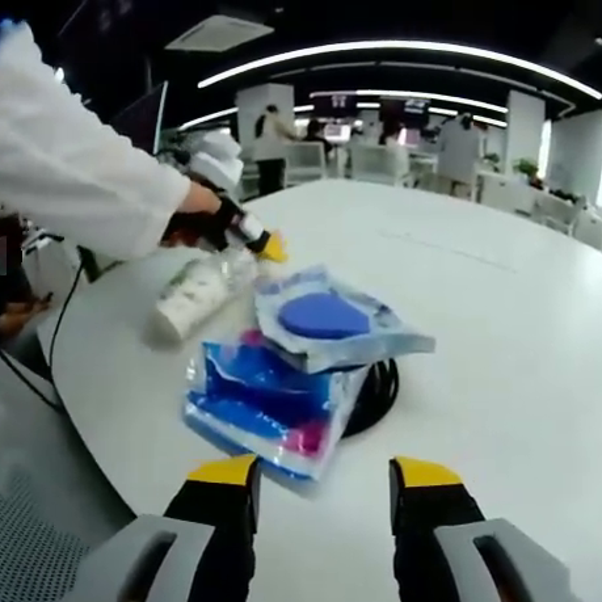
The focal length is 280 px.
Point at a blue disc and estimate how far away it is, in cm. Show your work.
Location: (315, 315)
Opposite edges: (278, 316), (365, 316)
Size in pixels = 365 − 278 = 87 px
Real size ≈ 8.1 cm
Distance = focal length × real size / size in pixels = 280 × 8.1 / 87 = 26.1 cm
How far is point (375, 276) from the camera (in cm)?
38.5
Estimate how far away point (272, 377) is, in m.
0.210
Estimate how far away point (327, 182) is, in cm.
100.3
